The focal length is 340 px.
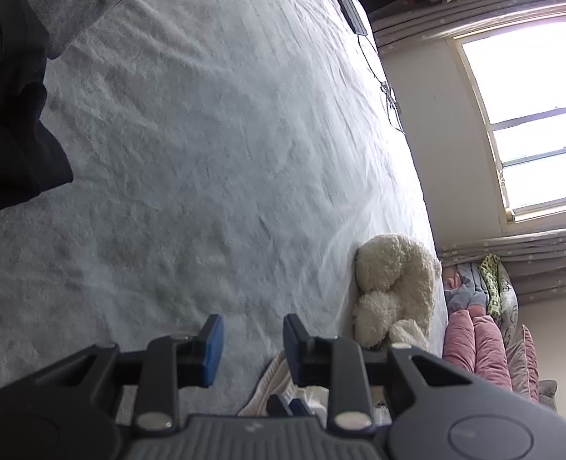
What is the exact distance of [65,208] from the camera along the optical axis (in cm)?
16.0

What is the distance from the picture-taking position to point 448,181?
7.264ft

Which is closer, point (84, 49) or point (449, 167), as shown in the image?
point (84, 49)

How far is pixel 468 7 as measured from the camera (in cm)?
160.6

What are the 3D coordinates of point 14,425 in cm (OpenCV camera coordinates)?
(-5.2, 3.9, 4.3)

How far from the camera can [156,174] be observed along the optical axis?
0.724ft

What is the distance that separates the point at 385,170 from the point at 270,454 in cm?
84.6

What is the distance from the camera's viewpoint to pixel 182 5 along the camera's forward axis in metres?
0.275

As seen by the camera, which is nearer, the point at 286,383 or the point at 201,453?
the point at 201,453

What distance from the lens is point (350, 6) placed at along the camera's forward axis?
3.485 feet

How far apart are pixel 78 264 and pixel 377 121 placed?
89.2cm

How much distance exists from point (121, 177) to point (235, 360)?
0.158 metres

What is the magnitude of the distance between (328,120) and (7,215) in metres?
0.502

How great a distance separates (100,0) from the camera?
0.529 feet

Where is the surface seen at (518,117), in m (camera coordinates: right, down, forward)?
(1.741, -0.828, 1.941)

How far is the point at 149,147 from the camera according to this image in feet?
0.717

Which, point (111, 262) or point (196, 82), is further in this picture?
point (196, 82)

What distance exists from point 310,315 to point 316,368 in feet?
0.843

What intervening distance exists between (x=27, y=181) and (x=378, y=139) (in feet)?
2.757

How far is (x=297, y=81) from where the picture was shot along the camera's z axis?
47.2 cm

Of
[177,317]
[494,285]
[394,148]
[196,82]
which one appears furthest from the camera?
[494,285]

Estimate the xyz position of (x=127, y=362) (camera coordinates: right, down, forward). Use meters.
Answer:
(-0.044, 0.038, 0.084)

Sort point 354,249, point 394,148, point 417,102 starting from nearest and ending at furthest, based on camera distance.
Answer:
point 354,249, point 394,148, point 417,102
